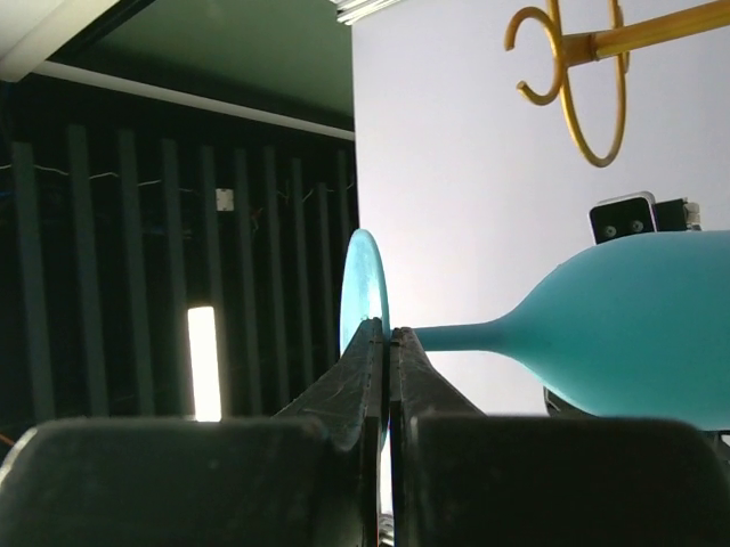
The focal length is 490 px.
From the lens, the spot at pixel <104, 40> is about 146.4 centimetres away.
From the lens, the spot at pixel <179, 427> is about 3.4 centimetres away.
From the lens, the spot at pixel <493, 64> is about 76.7 centimetres away.
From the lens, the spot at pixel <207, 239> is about 199.0 centimetres away.
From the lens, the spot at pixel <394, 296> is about 93.9 centimetres away.
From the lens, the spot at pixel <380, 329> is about 13.0 centimetres away.
